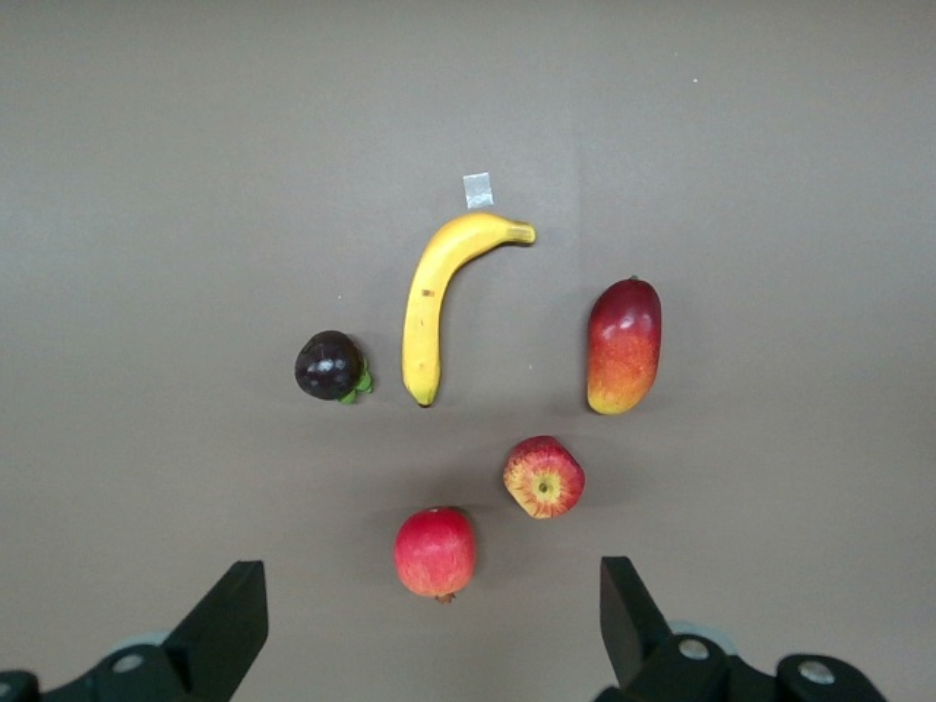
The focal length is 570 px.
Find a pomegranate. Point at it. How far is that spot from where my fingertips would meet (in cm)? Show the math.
Where the fingertips would meet: at (437, 571), depth ≈ 16.4 cm
Pomegranate: at (436, 550), depth ≈ 49.8 cm
Ahead = object depth - fingertip depth = 49.8 - 16.4 = 33.4 cm
Right of the fingertips ≈ -2.1 cm
Down from the fingertips ≈ 10.8 cm
Total distance = sqrt(ahead^2 + right^2 + down^2) = sqrt(33.4^2 + (-2.1)^2 + 10.8^2) = 35.2 cm
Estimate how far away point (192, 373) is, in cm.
55.1
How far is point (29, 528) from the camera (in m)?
0.580
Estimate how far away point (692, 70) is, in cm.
49.8
